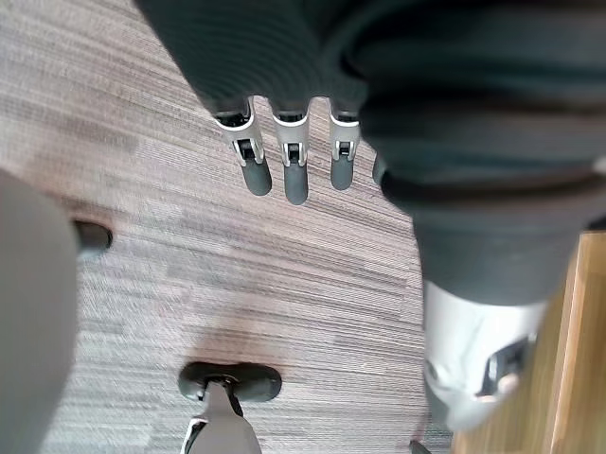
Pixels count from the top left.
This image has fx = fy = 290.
is the point at column 418, row 419 nearer to camera compared to the dark ribbed cover near column 256, row 46
Answer yes or no.
no
how far is the dark ribbed cover near column 256, row 46 from the point at column 185, row 214 in real life
In the real scene, the point at column 185, row 214 and the dark ribbed cover near column 256, row 46 are separated by 484 mm, point to point.
Please estimate how far the point at column 487, row 145 lies from the point at column 491, row 302.
Measured in 3D, the distance from the point at column 487, row 145 to the point at column 491, row 302 is 35 mm.
Distance, the point at column 236, row 96 to the point at column 33, row 275?
From the point at column 236, row 96 to the point at column 33, row 275 it is 169 mm.
How much farther away does the point at column 185, row 214 sit than the point at column 487, row 145?
The additional distance from the camera to the point at column 185, row 214, beyond the point at column 487, row 145, is 451 mm.
Which of the point at column 236, row 96 and the point at column 33, row 275 is at the front, depth-wise?
Between the point at column 236, row 96 and the point at column 33, row 275, the one that comes first in depth is the point at column 236, row 96.
